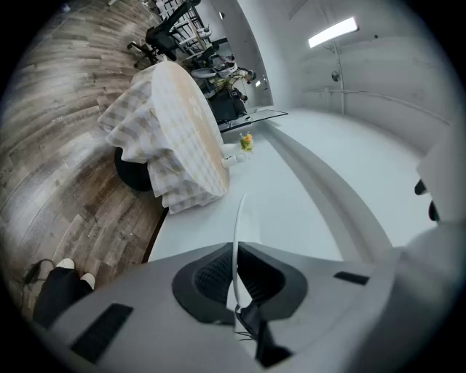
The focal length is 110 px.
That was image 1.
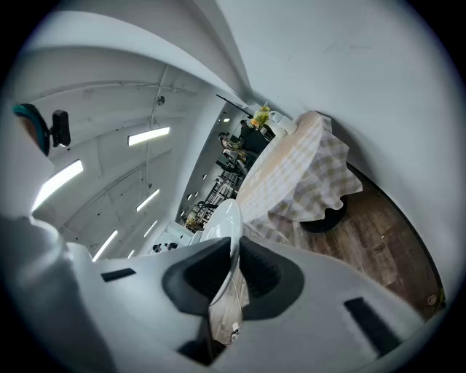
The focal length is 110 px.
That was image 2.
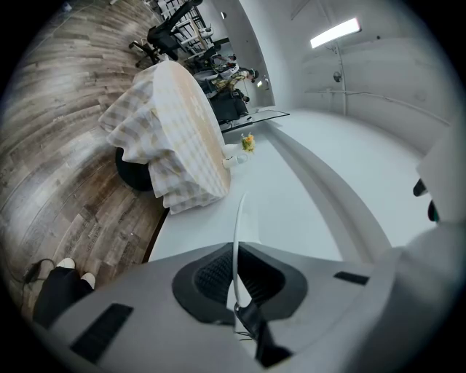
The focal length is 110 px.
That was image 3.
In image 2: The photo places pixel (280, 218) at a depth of 46.0 centimeters.
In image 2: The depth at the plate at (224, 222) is 14.8 centimeters.
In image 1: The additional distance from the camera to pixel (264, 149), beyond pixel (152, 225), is 65.0 centimeters.
